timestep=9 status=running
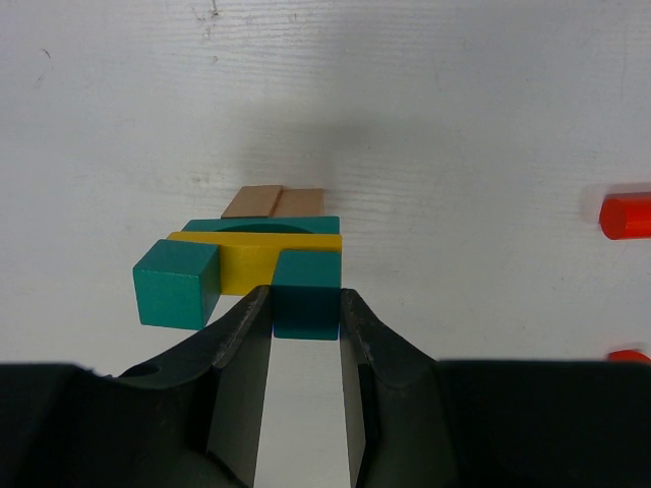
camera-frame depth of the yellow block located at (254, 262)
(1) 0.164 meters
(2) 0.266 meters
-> (1) 0.164 meters
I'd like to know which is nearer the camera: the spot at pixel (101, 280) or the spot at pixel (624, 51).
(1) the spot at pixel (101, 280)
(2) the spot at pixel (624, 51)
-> (2) the spot at pixel (624, 51)
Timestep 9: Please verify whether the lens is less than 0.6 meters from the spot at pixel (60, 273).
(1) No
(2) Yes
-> (2) Yes
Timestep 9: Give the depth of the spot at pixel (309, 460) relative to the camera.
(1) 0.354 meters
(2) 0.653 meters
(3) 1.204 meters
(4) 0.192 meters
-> (1) 0.354 meters
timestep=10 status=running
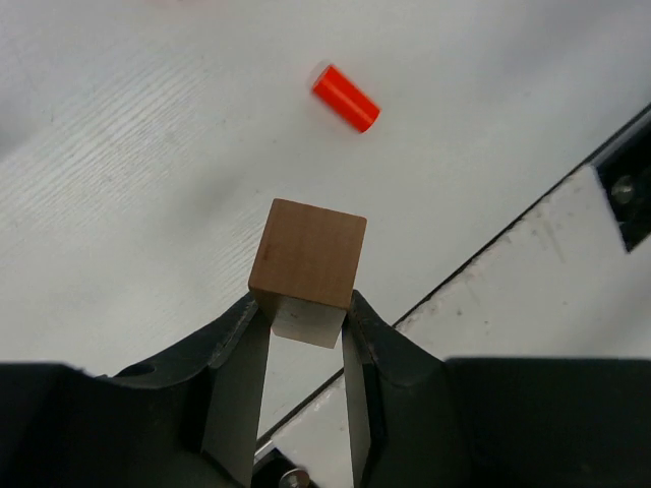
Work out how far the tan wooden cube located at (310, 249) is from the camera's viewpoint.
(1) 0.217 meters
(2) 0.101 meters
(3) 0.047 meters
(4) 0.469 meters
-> (2) 0.101 meters
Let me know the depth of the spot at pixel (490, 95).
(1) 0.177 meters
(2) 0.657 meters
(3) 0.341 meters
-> (3) 0.341 meters
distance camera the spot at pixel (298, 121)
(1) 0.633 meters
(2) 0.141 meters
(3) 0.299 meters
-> (3) 0.299 meters
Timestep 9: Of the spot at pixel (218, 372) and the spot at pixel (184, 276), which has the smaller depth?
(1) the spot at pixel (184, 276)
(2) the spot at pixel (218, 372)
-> (2) the spot at pixel (218, 372)
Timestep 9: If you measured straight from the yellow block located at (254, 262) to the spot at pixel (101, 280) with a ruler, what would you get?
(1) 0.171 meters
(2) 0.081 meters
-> (1) 0.171 meters
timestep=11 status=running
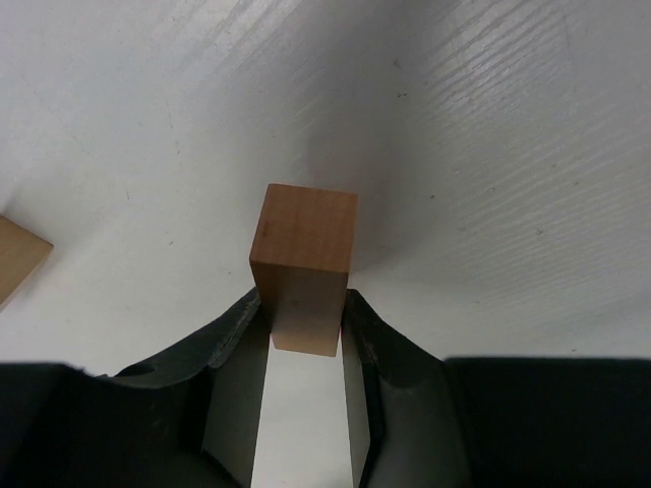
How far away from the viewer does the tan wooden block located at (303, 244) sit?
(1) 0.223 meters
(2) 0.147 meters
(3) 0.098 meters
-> (3) 0.098 meters
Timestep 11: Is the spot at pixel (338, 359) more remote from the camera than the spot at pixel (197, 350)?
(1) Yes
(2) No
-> (1) Yes
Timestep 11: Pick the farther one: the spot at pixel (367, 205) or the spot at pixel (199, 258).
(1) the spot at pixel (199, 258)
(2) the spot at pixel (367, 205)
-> (1) the spot at pixel (199, 258)
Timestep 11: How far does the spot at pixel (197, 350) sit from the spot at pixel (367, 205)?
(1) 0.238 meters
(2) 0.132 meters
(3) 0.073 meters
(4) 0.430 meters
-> (3) 0.073 meters
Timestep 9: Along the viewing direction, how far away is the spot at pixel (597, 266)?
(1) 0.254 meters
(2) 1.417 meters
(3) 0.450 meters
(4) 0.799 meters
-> (1) 0.254 meters
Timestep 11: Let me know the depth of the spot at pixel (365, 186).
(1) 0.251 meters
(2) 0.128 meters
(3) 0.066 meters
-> (2) 0.128 meters
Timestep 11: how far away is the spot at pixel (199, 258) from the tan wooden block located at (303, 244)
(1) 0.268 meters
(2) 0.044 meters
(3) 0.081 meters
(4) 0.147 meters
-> (3) 0.081 meters
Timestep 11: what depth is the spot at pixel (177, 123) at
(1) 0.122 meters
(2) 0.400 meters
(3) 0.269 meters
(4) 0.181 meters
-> (1) 0.122 meters
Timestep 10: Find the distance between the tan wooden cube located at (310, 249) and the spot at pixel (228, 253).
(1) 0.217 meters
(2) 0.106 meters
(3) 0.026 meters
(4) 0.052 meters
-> (1) 0.217 meters
